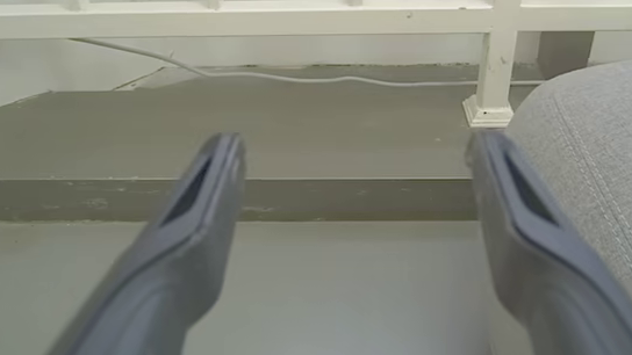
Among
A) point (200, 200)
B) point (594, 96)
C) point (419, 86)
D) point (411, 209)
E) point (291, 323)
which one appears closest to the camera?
point (200, 200)

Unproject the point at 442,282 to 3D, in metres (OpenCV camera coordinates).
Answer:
(0.154, 0.127, 0.709)

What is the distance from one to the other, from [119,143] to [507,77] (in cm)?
58.1

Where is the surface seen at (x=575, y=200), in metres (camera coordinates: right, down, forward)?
(0.164, 0.014, 0.356)

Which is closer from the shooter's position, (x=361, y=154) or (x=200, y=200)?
(x=200, y=200)

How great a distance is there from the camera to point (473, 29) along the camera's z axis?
29.89 inches

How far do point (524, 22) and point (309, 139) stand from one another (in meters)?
0.347

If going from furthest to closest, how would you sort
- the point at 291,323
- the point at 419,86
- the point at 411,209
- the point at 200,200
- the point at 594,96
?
the point at 419,86, the point at 411,209, the point at 291,323, the point at 594,96, the point at 200,200

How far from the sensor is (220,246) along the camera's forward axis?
0.091 m

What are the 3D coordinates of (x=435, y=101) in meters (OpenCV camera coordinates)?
(0.193, -0.123, 0.905)

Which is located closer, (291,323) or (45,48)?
(291,323)

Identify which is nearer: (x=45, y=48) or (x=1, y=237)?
(x=1, y=237)

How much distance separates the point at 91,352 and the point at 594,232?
1.061ft

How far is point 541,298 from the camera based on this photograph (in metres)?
0.077

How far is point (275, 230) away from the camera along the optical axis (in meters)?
0.797

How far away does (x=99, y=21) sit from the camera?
0.782 m

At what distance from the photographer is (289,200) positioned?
0.785m

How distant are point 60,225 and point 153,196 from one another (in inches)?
6.04

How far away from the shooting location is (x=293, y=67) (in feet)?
3.388

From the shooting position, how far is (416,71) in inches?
39.26

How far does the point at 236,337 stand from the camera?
0.667m

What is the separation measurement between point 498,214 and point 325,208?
70.6cm

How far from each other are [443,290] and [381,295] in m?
0.074
